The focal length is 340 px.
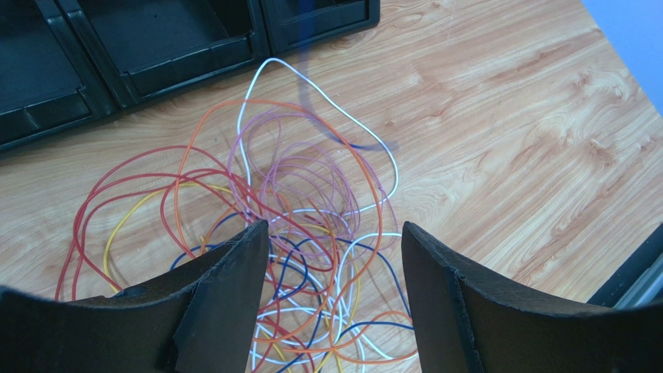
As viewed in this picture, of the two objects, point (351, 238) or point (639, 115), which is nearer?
point (351, 238)

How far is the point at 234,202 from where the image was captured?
26.9 cm

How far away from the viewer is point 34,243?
22.3 centimetres

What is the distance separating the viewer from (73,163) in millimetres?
242

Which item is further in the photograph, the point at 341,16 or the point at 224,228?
the point at 341,16

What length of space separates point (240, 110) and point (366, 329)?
0.214m

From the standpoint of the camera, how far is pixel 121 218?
24.2 centimetres

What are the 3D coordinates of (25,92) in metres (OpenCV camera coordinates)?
(-0.226, -0.070, 0.242)

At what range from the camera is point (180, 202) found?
0.257 metres

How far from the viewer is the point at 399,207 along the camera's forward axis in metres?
0.313

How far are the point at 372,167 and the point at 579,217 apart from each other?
0.837 feet

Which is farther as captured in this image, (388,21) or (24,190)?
(388,21)

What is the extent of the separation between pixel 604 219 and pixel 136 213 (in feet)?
1.581

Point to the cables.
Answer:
(296, 187)

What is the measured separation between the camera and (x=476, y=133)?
36.6 centimetres

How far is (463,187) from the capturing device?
0.341 m

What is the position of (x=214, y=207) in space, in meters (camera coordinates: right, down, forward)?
(-0.095, 0.014, 0.264)

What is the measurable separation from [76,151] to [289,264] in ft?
0.587
